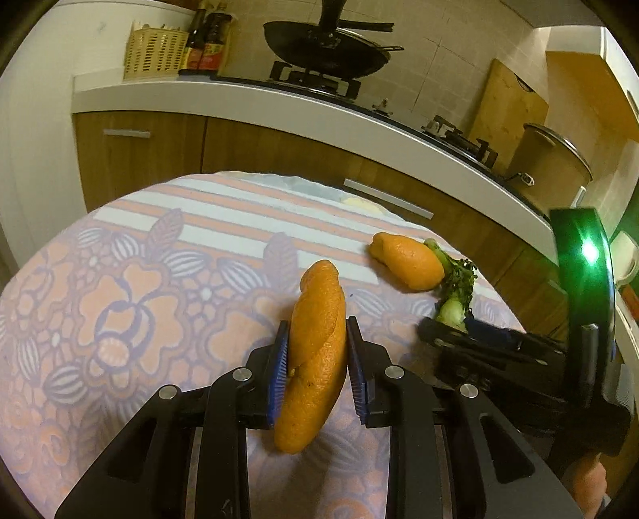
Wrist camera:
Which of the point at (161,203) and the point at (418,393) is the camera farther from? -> The point at (161,203)
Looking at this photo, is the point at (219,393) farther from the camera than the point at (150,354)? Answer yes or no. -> No
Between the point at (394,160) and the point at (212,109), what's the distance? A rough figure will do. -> Approx. 26 centimetres
